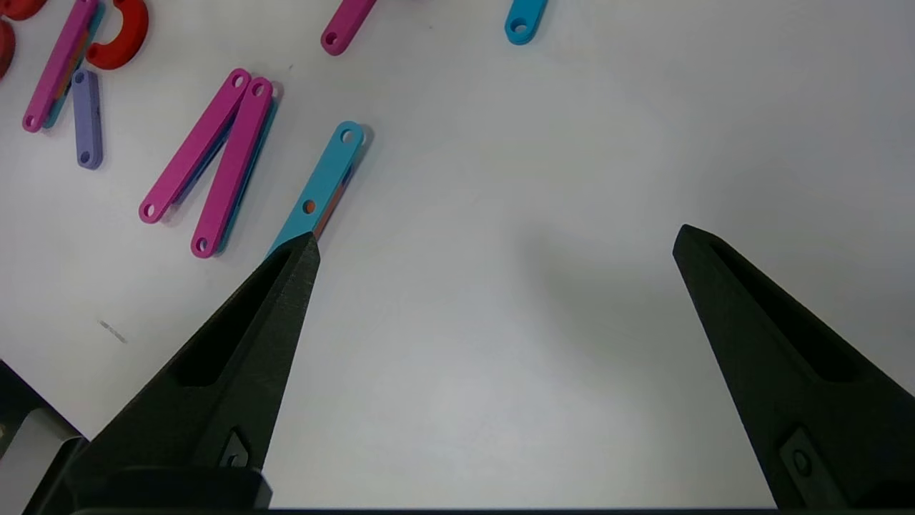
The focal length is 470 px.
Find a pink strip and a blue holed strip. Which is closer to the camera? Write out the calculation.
Pink strip: pixel (163, 194), depth: about 32.9 cm
Blue holed strip: pixel (90, 36), depth: about 39.1 cm
Depths: 32.9 < 39.1
Answer: pink strip
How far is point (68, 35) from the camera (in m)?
0.383
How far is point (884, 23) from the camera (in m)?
0.225
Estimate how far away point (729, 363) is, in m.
0.102
